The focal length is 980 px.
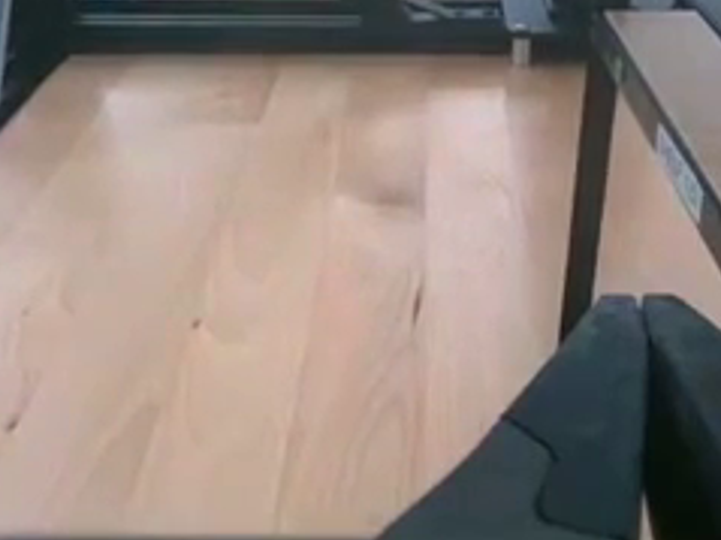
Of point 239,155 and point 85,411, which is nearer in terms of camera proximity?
point 85,411

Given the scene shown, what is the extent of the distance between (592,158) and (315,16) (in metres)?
0.376

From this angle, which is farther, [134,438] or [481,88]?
[481,88]

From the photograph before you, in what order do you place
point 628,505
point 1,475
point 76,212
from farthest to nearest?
point 76,212
point 1,475
point 628,505

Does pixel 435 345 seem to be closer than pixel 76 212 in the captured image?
Yes

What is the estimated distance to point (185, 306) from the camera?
1.378 ft

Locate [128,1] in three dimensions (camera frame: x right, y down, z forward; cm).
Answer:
(-15.2, -18.1, 68.1)

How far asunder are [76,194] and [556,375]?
45.0 cm

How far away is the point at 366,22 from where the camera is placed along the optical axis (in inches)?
25.33

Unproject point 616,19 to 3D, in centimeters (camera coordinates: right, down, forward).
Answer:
(7.5, -7.3, 27.5)

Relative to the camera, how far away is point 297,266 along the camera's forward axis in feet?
1.446

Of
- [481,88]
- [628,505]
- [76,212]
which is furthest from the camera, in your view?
[481,88]

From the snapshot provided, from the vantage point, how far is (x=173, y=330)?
0.407 meters

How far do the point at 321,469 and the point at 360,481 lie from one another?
0.015 m

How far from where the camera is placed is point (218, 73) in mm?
622

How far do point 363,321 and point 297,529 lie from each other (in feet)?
0.349

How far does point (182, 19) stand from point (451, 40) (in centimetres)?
17.5

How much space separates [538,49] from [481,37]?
1.58 inches

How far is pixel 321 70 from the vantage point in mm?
622

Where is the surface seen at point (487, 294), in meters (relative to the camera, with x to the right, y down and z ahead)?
(0.054, 0.010, 0.414)

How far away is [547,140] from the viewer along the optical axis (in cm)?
52.9

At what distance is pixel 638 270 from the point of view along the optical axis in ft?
1.335

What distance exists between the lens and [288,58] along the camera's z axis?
63.7 centimetres
